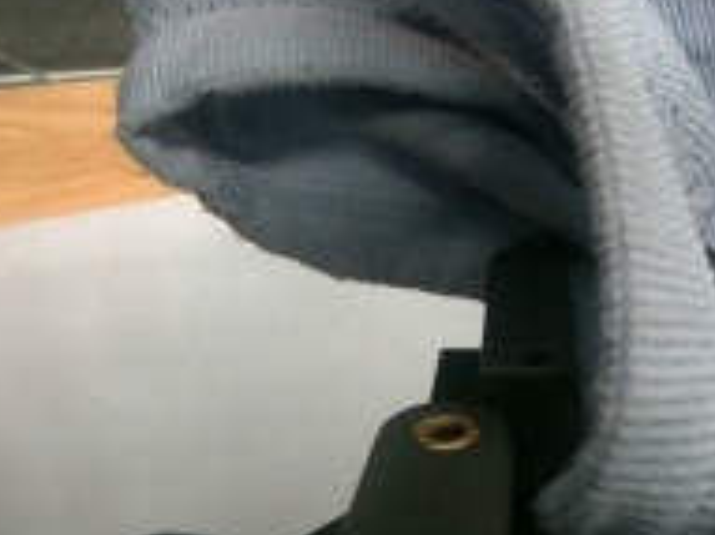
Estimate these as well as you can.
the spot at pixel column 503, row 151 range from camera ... 11.0 cm
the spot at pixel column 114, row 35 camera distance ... 135.3 cm
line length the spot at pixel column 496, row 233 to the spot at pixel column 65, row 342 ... 23.5 cm
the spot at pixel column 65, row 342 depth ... 32.0 cm
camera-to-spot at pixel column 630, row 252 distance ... 7.1 cm
